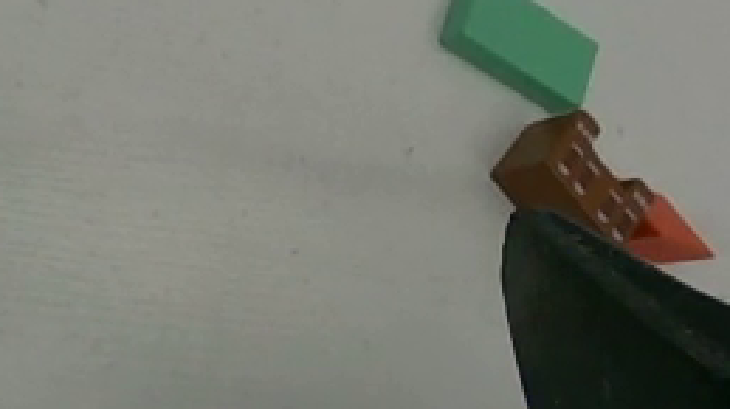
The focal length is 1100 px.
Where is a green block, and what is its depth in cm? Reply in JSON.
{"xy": [497, 26], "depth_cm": 40.6}
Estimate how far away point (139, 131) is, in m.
0.35
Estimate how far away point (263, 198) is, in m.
0.36
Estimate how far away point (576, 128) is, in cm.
39.2
